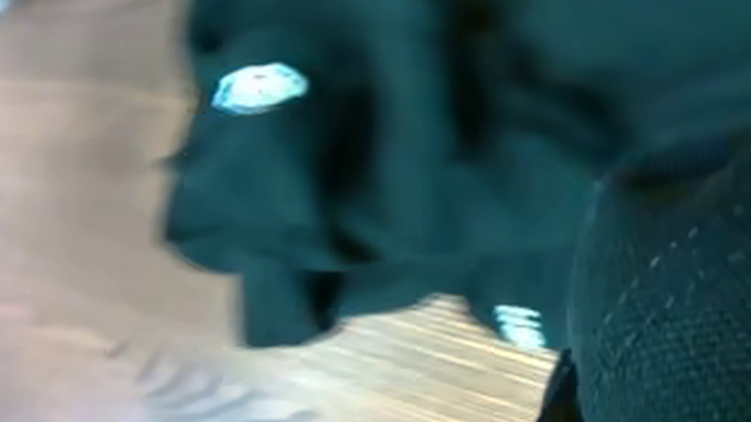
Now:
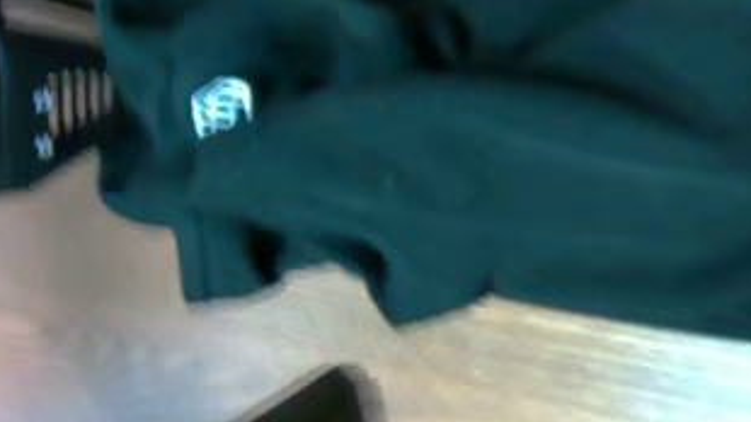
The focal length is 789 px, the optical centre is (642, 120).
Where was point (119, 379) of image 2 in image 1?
[178, 402]
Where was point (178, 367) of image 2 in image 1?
[237, 398]
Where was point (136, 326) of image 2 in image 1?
[198, 350]
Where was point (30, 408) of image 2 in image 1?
out of view
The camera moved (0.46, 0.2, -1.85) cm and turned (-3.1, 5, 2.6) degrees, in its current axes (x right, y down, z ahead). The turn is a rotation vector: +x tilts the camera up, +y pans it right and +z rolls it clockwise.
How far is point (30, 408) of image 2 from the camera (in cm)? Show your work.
In image 1: out of view, so can't triangulate
Estimated depth ≈ 51.7 cm
